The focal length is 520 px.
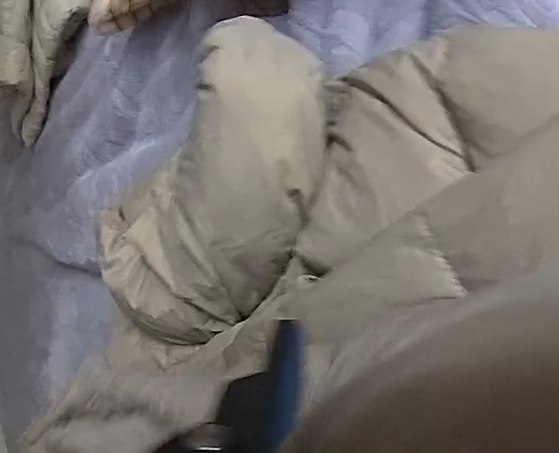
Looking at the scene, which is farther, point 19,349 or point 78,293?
point 19,349

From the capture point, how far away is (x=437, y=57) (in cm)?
18.9

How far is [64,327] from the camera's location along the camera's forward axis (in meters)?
0.599

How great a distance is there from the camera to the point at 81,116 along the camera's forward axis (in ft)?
1.870

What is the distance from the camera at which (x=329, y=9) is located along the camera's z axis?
26.0 cm

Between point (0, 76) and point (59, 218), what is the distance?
223mm

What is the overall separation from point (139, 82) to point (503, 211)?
0.381 meters

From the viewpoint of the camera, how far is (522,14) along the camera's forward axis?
17.0 centimetres

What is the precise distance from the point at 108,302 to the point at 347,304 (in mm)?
367

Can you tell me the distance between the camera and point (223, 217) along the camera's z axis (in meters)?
0.229

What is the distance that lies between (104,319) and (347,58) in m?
0.366

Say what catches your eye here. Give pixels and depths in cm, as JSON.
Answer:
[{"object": "jacket", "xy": [531, 155], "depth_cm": 13.6}]

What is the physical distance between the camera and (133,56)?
0.458 m

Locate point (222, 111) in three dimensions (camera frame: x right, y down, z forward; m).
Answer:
(-0.025, -0.048, 0.219)

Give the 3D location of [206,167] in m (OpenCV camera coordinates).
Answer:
(-0.033, -0.026, 0.228)

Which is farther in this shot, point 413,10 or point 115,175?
point 115,175

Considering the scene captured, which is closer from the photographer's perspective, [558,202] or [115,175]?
[558,202]

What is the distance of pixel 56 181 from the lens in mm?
639
